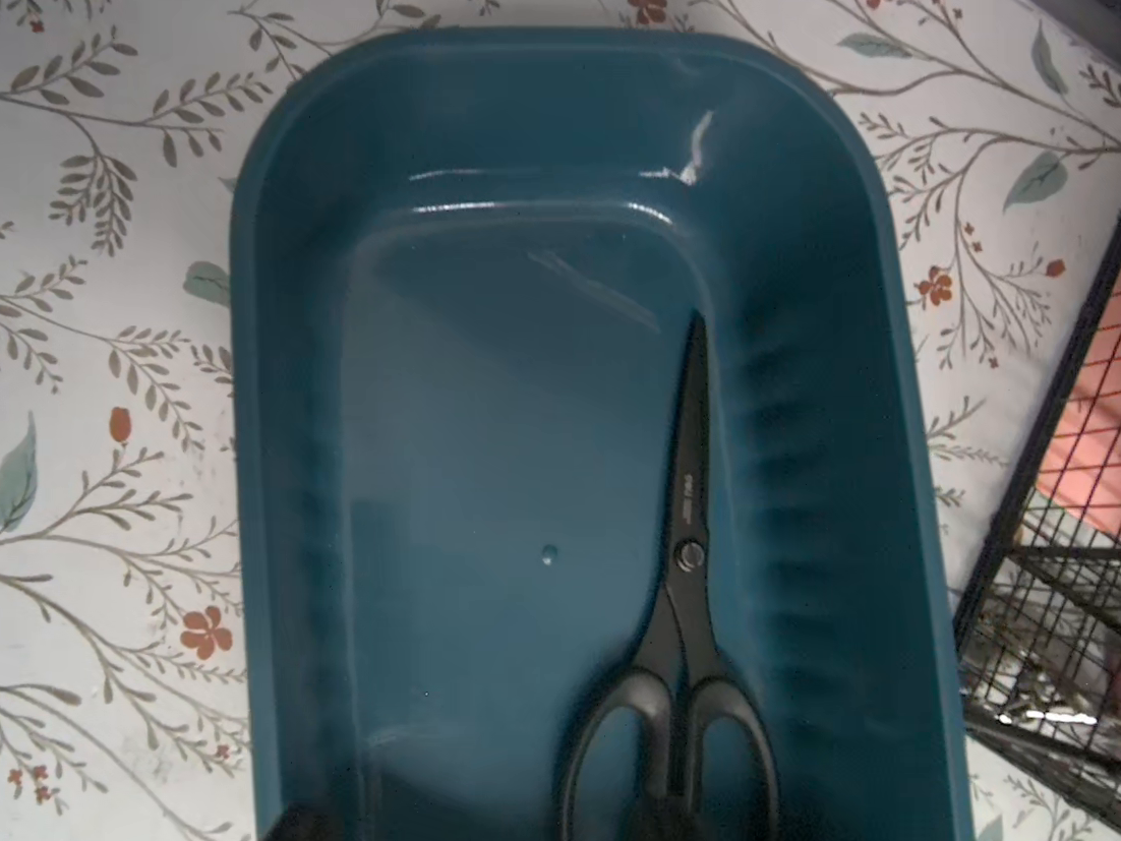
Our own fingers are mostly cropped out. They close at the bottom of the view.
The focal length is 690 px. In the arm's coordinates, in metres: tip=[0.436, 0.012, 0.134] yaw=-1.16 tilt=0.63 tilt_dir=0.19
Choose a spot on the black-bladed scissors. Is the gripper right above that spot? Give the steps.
Black-bladed scissors: at (674, 716)
Spot straight below the gripper: (414, 677)
Error right in the image ≈ 0.082 m
Error up in the image ≈ -0.013 m
Image right, in the arm's axes = (cos(yaw), sin(yaw)) = (cos(-1.16), sin(-1.16)) = (0.399, -0.917)
Image up, in the arm's axes = (-sin(yaw), cos(yaw)) = (0.917, 0.399)
Move = error right × image right + error up × image up = 0.082 × (0.399, -0.917) + (-0.013) × (0.917, 0.399) = (0.021, -0.080) m
Target = tip + move = (0.436, 0.012) + (0.021, -0.080) = (0.457, -0.068) m
Distance to move = √(0.021² + (-0.080)²) = 0.083 m
Lined up (within 0.02 m)? 0.083 ≥ 0.02, so no
